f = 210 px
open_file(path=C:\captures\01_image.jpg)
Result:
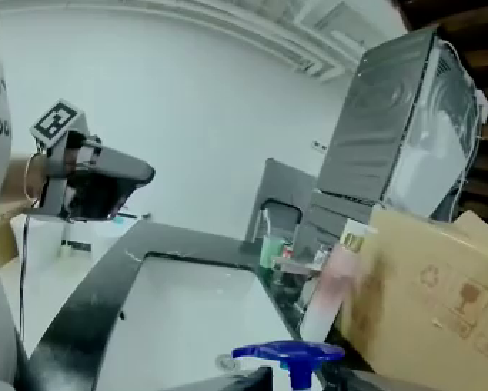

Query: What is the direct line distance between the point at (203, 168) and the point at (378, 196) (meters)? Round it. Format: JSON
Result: {"estimate_m": 2.0}
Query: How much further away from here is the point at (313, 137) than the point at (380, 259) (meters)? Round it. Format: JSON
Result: {"estimate_m": 2.3}
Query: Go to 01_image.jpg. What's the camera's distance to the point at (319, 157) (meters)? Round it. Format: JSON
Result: {"estimate_m": 2.7}
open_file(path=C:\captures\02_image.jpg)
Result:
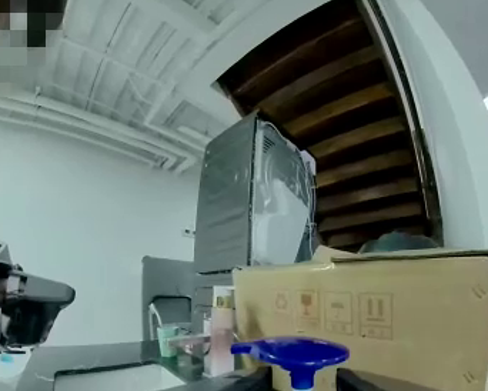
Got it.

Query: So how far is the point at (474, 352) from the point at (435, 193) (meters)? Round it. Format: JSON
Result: {"estimate_m": 2.3}
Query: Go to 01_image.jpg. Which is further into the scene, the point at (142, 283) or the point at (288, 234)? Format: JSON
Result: {"estimate": "point at (288, 234)"}
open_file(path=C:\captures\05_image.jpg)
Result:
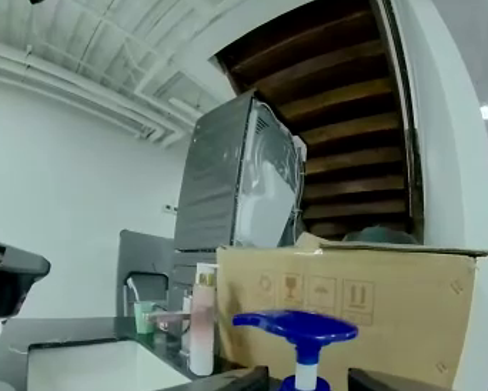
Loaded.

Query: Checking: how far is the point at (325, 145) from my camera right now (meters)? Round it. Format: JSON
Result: {"estimate_m": 1.9}
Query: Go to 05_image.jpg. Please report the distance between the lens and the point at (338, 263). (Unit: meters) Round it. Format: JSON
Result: {"estimate_m": 0.3}
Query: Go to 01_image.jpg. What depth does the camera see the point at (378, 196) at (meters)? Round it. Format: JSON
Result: {"estimate_m": 0.7}
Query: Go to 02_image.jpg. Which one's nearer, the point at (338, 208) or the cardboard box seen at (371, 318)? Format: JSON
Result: {"estimate": "cardboard box seen at (371, 318)"}
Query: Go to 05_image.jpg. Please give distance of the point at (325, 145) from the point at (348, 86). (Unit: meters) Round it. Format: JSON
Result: {"estimate_m": 0.5}
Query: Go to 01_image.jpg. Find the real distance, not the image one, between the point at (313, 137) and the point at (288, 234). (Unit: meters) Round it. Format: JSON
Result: {"estimate_m": 1.2}
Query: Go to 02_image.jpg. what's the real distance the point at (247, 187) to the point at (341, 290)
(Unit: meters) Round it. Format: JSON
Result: {"estimate_m": 0.8}
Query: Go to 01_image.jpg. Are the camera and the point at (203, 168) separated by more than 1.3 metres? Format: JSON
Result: {"estimate": true}
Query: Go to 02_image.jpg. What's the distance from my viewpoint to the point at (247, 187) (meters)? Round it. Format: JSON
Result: {"estimate_m": 1.0}
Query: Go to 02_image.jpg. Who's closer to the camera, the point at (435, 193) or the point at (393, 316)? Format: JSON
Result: {"estimate": "point at (393, 316)"}
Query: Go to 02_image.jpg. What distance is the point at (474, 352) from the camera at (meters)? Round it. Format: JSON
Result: {"estimate_m": 0.1}
